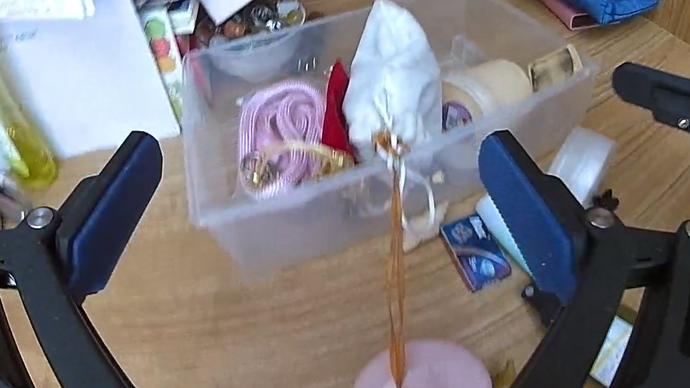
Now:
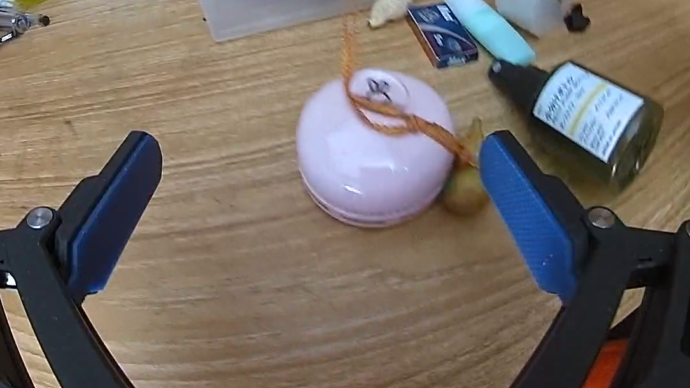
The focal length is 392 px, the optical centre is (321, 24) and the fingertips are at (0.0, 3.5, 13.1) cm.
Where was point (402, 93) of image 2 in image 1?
[446, 369]
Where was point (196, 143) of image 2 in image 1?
out of view
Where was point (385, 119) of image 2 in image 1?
out of view
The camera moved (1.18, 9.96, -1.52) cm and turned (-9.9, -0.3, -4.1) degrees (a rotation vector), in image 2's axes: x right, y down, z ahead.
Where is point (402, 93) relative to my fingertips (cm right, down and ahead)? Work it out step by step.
Same point in image 1: (446, 369)
Lens distortion: too large to triangulate
Depth by eye ≈ 14.1 cm
Right of the camera = (x - centre x) * depth / focal length = (402 - 321) * 14.1 / 392 = 2.9 cm
Down from the camera = (y - centre y) * depth / focal length = (93 - 24) * 14.1 / 392 = 2.5 cm
From the fingertips = (right, down, depth) - fingertips = (2.9, 2.5, 14.1) - (0.0, 3.5, 13.1) = (2.9, -1.0, 1.0) cm
Between the fingers? maybe
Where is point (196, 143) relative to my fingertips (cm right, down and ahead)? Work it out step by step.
Same point in image 1: out of view, so can't triangulate
Depth by eye ≈ 17.7 cm
Right of the camera ≈ -6.1 cm
Down from the camera ≈ 5.8 cm
From the fingertips = (right, down, depth) - fingertips = (-6.1, 5.8, 17.7) - (0.0, 3.5, 13.1) = (-6.1, 2.3, 4.6) cm
Between the fingers? no
